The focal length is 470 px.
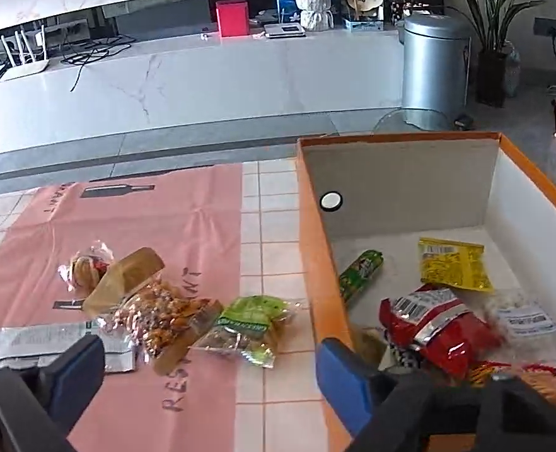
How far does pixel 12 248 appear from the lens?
19.63 inches

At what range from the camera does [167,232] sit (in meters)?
0.510

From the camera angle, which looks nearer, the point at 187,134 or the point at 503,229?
the point at 503,229

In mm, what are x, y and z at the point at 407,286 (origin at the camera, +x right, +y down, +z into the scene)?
(122, 56, 430)

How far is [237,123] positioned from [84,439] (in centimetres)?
156.3

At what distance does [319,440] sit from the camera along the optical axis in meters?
0.306

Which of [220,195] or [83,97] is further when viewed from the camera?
[83,97]

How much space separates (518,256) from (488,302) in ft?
0.251

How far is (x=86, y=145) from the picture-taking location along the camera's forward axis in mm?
1702

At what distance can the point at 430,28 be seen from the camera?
1478 millimetres

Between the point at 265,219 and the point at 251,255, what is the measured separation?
0.202ft

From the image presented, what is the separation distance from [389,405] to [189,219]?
18.24 inches

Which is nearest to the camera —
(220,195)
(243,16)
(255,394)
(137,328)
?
(255,394)

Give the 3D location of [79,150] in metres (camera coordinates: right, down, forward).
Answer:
(-0.754, -0.294, 1.679)

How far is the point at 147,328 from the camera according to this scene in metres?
0.373

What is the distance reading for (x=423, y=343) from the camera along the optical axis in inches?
12.04

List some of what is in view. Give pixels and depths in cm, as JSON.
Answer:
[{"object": "half-filled orange box", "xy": [555, 271], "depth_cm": 35.6}]

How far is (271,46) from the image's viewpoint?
1.660 metres
